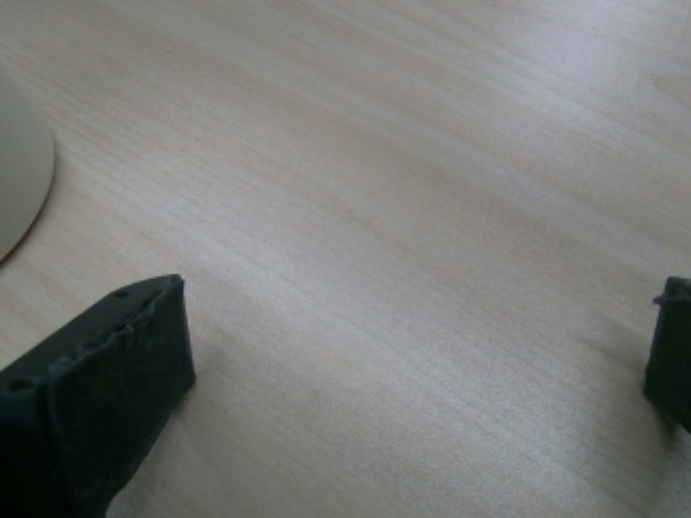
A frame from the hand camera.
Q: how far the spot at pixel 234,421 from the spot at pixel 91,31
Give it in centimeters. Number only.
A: 13
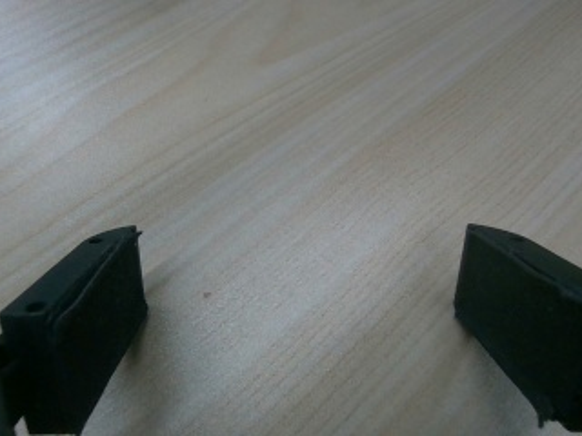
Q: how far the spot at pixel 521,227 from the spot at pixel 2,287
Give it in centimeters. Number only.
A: 15
